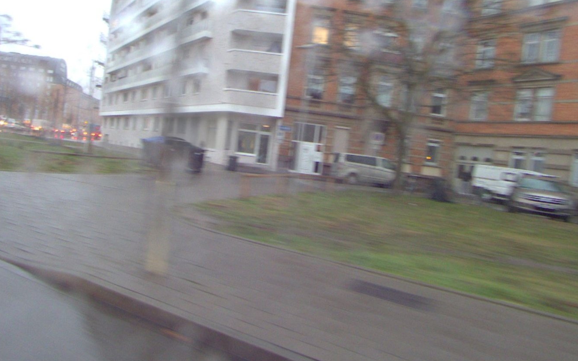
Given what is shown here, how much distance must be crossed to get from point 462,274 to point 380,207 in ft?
26.0

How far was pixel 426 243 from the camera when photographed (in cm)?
868

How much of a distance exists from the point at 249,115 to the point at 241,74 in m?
3.15

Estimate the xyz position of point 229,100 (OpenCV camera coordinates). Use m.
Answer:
(-4.30, -5.57, 30.38)

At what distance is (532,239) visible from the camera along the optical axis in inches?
440

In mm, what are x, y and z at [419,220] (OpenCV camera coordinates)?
(3502, 1025, 12153)

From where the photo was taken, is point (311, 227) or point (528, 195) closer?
point (311, 227)

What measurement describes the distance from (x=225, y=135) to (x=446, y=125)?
54.4ft

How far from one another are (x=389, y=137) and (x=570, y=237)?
20.4 m

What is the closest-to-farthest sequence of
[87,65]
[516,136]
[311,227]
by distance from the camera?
1. [311,227]
2. [87,65]
3. [516,136]

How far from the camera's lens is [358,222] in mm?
10230

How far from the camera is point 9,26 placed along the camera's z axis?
1309 centimetres

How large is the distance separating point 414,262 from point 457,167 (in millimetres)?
28968

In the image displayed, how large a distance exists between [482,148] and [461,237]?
80.7ft

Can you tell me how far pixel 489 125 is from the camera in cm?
3171

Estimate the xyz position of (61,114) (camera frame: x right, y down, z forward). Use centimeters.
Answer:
(-1634, -454, 2906)

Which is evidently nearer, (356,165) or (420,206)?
(420,206)

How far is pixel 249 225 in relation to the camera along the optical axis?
8.26 m

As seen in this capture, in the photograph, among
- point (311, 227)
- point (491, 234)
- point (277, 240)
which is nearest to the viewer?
point (277, 240)

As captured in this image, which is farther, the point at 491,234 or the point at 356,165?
the point at 356,165

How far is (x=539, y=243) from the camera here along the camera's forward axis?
1052 centimetres

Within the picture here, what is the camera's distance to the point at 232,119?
31659mm

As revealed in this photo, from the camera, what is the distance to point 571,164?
27.8 m
